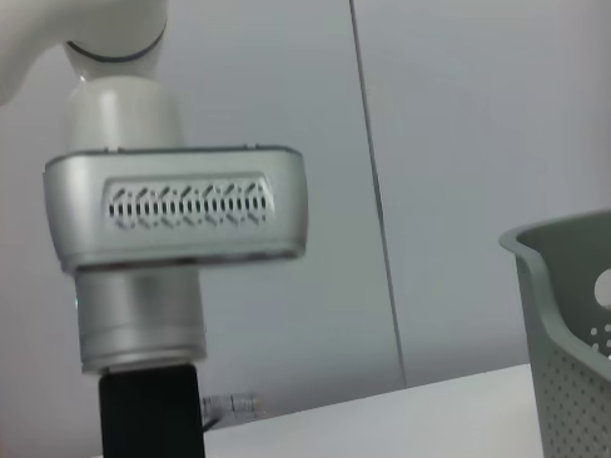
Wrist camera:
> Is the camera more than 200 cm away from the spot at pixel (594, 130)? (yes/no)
no
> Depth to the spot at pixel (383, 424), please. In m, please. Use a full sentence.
Relative to the camera, the spot at pixel (383, 424) sits at a depth of 0.659 m.
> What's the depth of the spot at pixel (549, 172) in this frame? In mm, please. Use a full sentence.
The spot at pixel (549, 172) appears at a camera distance of 740 mm.
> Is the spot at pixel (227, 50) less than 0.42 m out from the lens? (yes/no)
no
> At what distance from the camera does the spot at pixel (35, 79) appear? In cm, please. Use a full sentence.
The z-distance from the camera to the spot at pixel (35, 79) is 67.2 cm.
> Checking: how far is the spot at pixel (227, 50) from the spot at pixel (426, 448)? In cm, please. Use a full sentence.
Taking depth into account, the spot at pixel (227, 50) and the spot at pixel (426, 448) are 38.2 cm apart.
